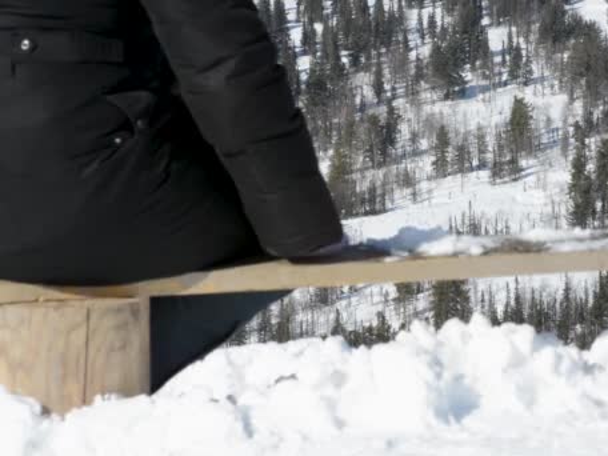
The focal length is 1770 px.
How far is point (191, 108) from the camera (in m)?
2.75
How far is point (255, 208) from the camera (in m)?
2.81
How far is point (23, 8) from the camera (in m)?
2.62
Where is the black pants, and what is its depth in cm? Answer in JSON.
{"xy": [198, 327], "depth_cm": 299.9}
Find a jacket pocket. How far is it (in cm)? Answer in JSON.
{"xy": [126, 130], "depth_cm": 271.2}
